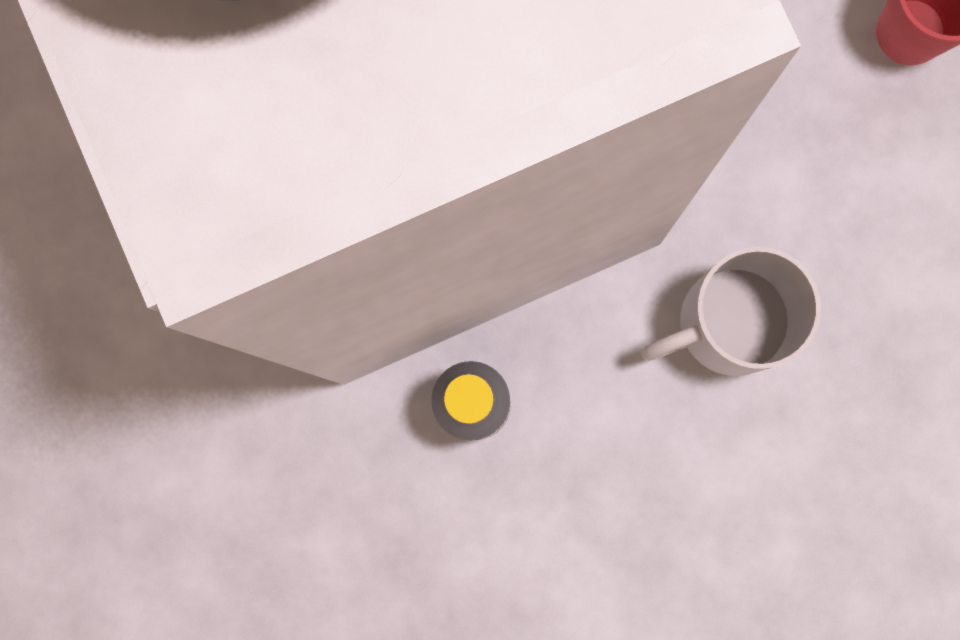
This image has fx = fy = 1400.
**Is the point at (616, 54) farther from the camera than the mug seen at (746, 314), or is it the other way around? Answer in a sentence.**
In terms of distance to the camera, between the point at (616, 54) and the mug seen at (746, 314) the larger belongs to the mug seen at (746, 314).

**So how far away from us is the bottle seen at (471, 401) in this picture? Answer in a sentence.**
The camera sees the bottle seen at (471, 401) at a depth of 34.1 inches.

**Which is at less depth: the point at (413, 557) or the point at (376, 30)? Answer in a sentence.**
Between the point at (413, 557) and the point at (376, 30), the lens is nearest to the point at (376, 30).

